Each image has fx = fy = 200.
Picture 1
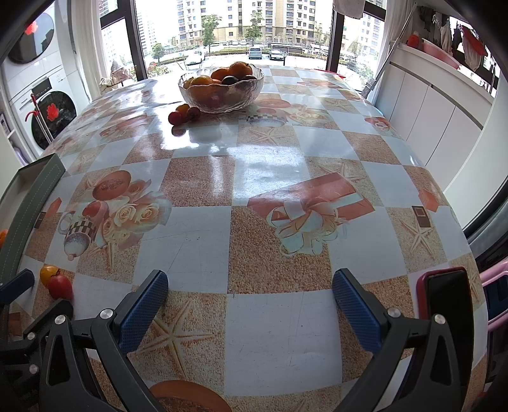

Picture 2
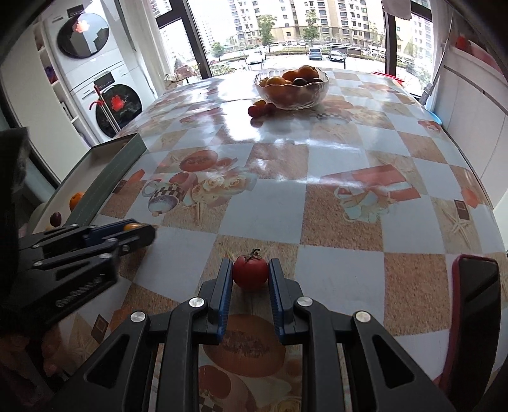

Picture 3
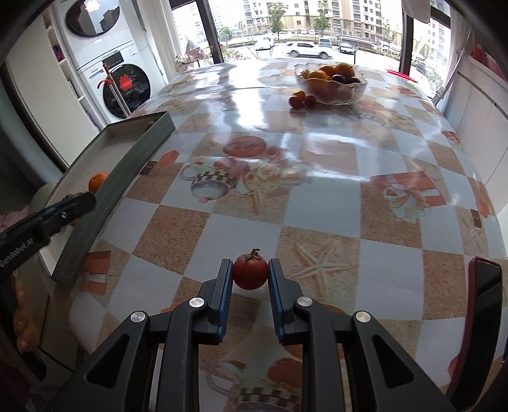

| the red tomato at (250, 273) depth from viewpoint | 11cm |
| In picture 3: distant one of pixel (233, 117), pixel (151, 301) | Pixel (233, 117) |
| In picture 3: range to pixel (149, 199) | 20cm |
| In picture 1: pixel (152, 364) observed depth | 8cm |
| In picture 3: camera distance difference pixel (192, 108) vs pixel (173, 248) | 16cm |
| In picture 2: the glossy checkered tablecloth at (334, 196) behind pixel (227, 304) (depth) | 7cm |
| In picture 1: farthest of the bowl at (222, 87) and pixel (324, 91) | Pixel (324, 91) |
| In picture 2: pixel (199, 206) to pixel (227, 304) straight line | 12cm |
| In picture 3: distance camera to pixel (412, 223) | 13cm |
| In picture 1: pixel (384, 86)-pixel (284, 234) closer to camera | Pixel (284, 234) |
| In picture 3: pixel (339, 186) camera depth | 17cm |
